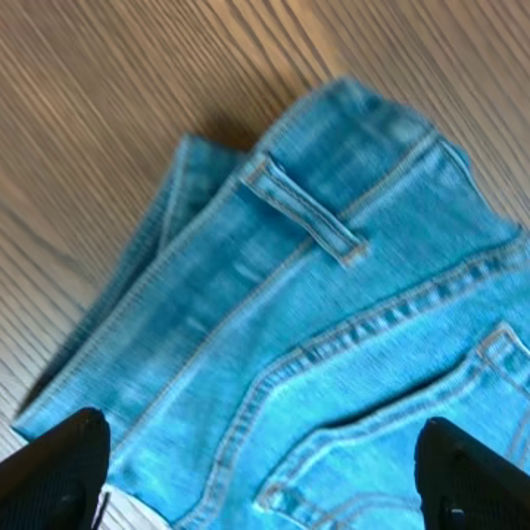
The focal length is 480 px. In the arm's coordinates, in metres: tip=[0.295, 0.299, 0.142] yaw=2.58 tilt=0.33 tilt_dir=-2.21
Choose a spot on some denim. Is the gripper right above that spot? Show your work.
Denim: pixel (331, 306)
Going straight down, the gripper lands at: (256, 298)
Offset right in the picture ≈ 0.038 m
Offset up in the picture ≈ -0.004 m
Picture right, in the arm's axes = (cos(yaw), sin(yaw)) = (cos(2.58), sin(2.58)) = (-0.846, 0.533)
Picture up, in the arm's axes = (-sin(yaw), cos(yaw)) = (-0.533, -0.846)
Move = offset right × picture right + offset up × picture up = 0.038 × (-0.846, 0.533) + (-0.004) × (-0.533, -0.846) = (-0.030, 0.024) m
Target = tip + move = (0.295, 0.299) + (-0.030, 0.024) = (0.265, 0.323) m
Length of the move = √((-0.030)² + 0.024²) = 0.038 m
Lined up (within 0.02 m)? 0.038 ≥ 0.02, so no
